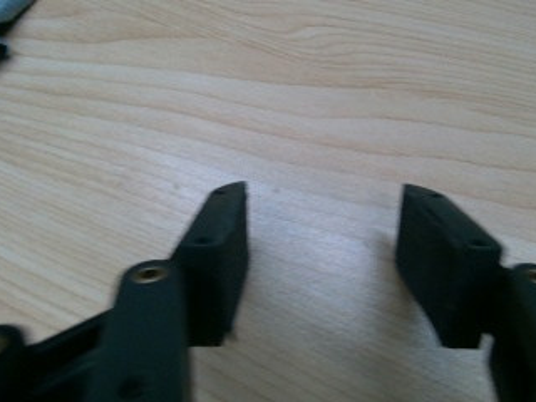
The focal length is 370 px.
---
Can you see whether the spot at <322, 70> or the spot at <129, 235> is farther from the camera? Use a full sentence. Of the spot at <322, 70> and the spot at <129, 235>, the camera is farther from the spot at <322, 70>.
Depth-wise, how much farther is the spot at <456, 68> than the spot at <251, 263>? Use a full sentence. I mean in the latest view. The depth of the spot at <456, 68> exceeds that of the spot at <251, 263> by 0.037 metres.
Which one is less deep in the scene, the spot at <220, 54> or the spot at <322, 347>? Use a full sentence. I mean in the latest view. Of the spot at <220, 54> and the spot at <322, 347>, the camera is closer to the spot at <322, 347>.
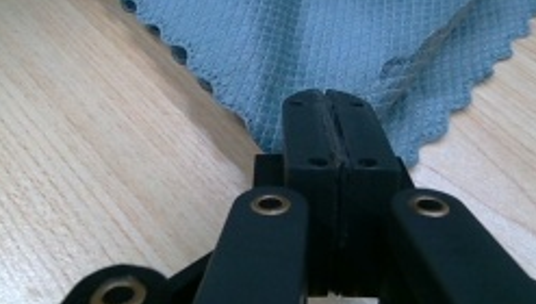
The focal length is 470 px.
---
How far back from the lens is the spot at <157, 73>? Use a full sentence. The distance from the camera to the spot at <157, 73> is 0.136 metres.
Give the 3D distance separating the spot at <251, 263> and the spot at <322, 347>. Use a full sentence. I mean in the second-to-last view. Measured point to point, the spot at <251, 263> and the spot at <322, 347> are 0.031 metres apart.
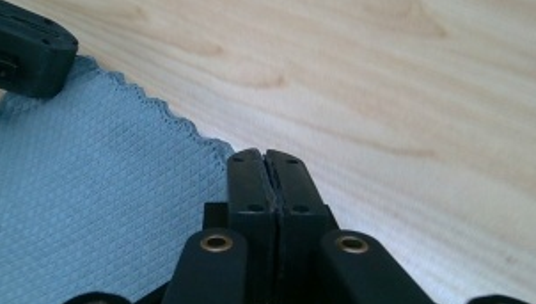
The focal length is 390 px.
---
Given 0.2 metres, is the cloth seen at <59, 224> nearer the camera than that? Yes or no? Yes
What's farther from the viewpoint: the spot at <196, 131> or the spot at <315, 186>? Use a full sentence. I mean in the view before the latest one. For the spot at <196, 131> versus the spot at <315, 186>, the deeper object is the spot at <196, 131>.
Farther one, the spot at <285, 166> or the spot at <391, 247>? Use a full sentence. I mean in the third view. Comparing the spot at <391, 247> and the spot at <285, 166>, the more distant object is the spot at <391, 247>.
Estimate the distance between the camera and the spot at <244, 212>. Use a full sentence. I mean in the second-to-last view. From the lens, the spot at <244, 212> is about 0.071 metres away.
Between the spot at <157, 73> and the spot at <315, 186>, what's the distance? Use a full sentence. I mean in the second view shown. Going straight from the spot at <157, 73> to the spot at <315, 186> covers 0.075 metres.
